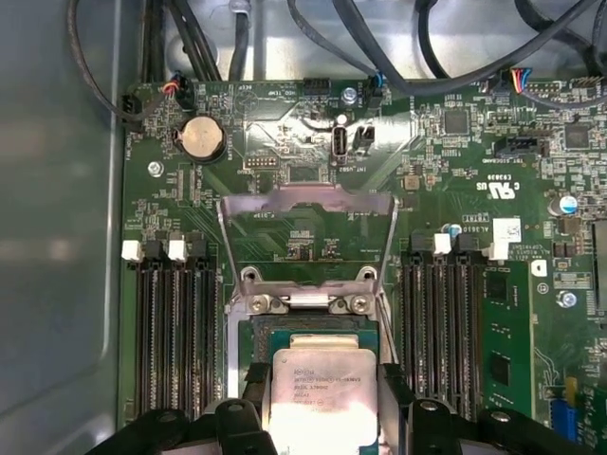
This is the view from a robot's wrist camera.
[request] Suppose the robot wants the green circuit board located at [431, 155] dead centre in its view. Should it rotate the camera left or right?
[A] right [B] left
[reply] [A] right
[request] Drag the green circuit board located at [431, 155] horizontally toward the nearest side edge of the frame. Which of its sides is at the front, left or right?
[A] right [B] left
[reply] [A] right
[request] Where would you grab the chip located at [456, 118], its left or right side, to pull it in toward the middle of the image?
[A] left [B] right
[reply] [A] left
